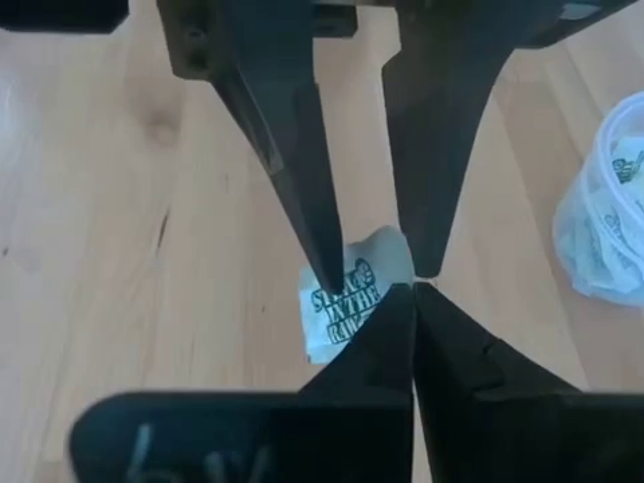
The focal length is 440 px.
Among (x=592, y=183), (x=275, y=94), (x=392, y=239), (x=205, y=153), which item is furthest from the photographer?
(x=205, y=153)

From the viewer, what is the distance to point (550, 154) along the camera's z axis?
30.6 centimetres

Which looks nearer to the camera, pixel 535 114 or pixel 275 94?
pixel 275 94

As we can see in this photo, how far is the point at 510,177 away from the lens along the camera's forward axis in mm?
296

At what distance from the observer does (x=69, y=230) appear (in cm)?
27.8

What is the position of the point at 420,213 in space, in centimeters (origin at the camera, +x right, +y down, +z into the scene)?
(2.9, -0.8, 12.3)

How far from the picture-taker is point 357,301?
13.5 centimetres

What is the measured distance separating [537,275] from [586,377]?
0.06 meters

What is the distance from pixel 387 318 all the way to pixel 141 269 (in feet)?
0.71

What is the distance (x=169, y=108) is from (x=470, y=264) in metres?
0.24

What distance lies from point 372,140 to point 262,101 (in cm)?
22.1

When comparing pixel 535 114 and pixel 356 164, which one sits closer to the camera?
pixel 356 164

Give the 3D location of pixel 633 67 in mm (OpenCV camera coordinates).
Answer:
(273, -152, 353)

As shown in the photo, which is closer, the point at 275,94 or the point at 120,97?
the point at 275,94

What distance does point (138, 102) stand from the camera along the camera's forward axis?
0.33 meters

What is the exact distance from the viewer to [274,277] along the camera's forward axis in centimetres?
26.1

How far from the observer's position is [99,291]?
0.26 meters

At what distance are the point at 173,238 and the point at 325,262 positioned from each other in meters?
0.18

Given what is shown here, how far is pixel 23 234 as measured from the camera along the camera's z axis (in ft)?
0.91

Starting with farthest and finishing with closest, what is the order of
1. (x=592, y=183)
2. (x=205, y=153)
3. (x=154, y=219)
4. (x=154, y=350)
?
(x=205, y=153)
(x=154, y=219)
(x=154, y=350)
(x=592, y=183)

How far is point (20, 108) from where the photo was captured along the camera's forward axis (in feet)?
1.07

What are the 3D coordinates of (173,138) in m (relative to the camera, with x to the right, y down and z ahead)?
(-0.103, -0.072, 0.313)
